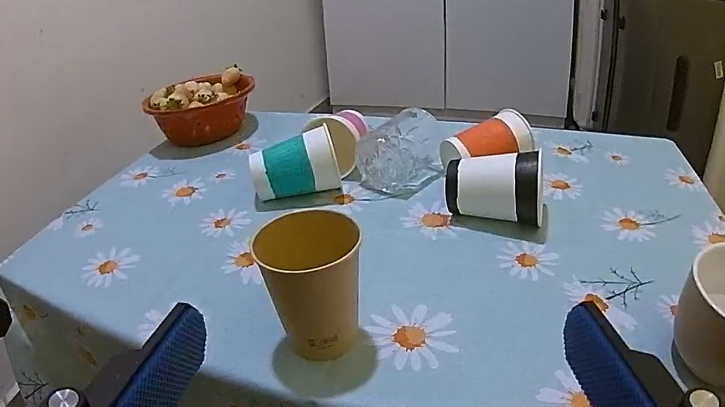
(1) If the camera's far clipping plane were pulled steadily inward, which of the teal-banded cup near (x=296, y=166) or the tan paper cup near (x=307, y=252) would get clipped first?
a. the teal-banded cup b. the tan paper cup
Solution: a
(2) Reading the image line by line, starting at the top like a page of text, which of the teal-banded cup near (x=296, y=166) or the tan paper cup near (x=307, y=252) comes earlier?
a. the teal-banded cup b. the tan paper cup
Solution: a
